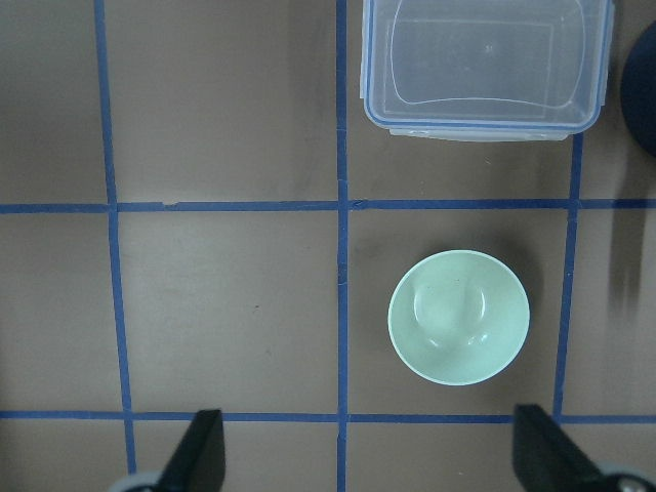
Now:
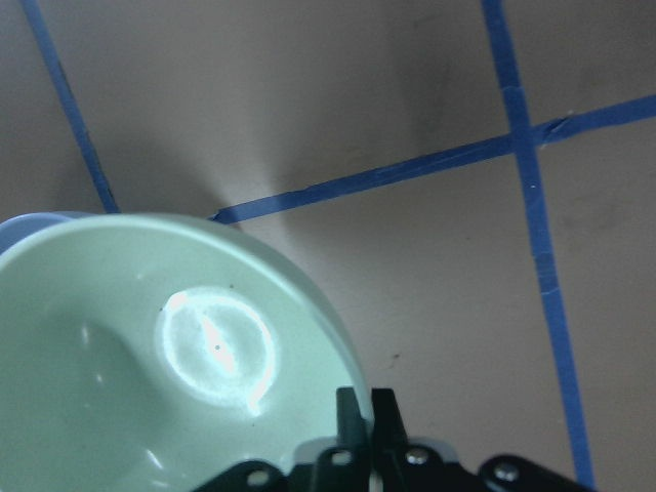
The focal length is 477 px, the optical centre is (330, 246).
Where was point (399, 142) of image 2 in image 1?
[285, 191]
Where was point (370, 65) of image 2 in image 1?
[280, 150]
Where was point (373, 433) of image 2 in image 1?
on the gripper
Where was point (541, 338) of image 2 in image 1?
[334, 308]
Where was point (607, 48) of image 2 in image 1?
[385, 174]
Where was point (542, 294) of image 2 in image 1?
[338, 284]
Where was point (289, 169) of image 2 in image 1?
[225, 189]
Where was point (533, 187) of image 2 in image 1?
[344, 229]
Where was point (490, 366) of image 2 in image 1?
[306, 320]
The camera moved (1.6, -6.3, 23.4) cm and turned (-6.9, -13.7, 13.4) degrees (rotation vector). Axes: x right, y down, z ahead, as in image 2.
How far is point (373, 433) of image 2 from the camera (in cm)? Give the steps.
Same point in image 1: it moves with the camera, so can't triangulate
Depth ~ 13.2 cm
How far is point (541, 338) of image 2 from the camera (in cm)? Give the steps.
Same point in image 1: (334, 308)
Lens distortion: small
Without the rotation = (334, 308) rotated by (6.9, 13.7, -13.4) degrees = (457, 235)
Disparity in y = 235 - 338 = -103 px
Pixels from centre = 235 - 246 = -11 px
Depth = (focal length * move down - pixels from centre * move ahead) / disparity = (477 * (-6.3) - (-11) * 23.4) / (-103) = (-3005.1 - (-257.4)) / (-103) = -2747.7 / (-103) = 26.7 cm
